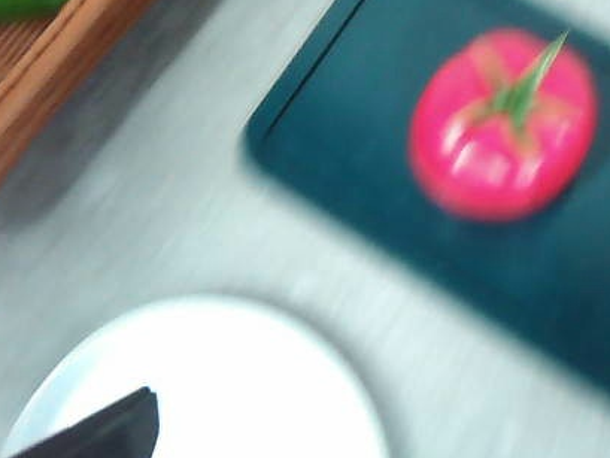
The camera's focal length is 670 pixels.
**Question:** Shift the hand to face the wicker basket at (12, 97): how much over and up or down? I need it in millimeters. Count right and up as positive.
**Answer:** -177, +23

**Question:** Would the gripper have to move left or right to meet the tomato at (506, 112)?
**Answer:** right

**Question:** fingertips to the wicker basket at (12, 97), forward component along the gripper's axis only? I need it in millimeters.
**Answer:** 206

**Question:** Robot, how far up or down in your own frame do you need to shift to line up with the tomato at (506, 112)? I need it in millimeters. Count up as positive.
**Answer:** +22

